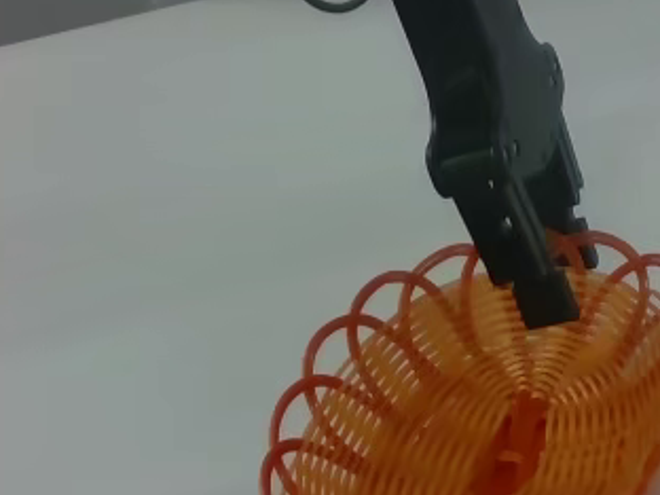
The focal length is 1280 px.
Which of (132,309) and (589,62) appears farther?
(589,62)

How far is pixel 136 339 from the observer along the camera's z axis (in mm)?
537

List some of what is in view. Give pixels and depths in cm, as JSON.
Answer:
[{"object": "basket", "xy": [432, 481], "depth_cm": 41.6}]

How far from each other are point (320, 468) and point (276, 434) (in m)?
0.039

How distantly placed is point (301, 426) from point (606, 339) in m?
0.114

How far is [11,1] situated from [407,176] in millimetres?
675

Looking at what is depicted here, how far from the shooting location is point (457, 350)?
18.09 inches

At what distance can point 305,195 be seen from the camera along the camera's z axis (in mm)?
621

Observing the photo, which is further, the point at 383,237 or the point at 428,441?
the point at 383,237

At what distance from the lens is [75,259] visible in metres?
0.607

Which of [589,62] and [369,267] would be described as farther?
[589,62]

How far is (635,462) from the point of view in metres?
0.394

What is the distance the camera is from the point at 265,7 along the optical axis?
33.79 inches

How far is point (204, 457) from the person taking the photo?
1.513 ft

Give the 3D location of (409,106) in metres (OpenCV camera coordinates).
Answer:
(0.043, -0.075, 0.690)

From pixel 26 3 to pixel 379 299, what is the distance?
0.759 meters

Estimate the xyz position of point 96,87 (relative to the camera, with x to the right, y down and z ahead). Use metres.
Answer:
(-0.138, -0.094, 0.786)

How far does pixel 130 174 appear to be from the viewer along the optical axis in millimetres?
676
